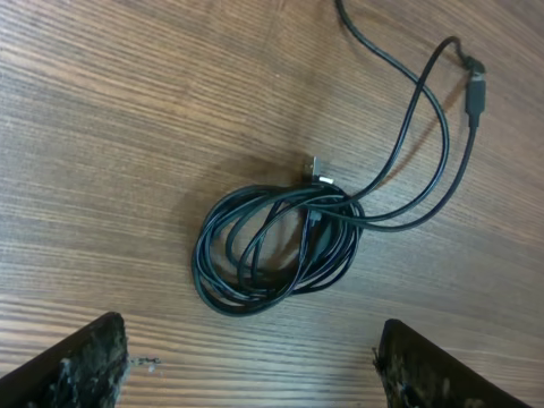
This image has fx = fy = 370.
* **Distance (pixel column 82, row 84, pixel column 203, row 266) (mm):** 121
* **camera depth of pixel column 529, row 126 (mm):** 311
* **distance pixel column 164, row 269 to pixel column 98, row 220 (mm):** 51
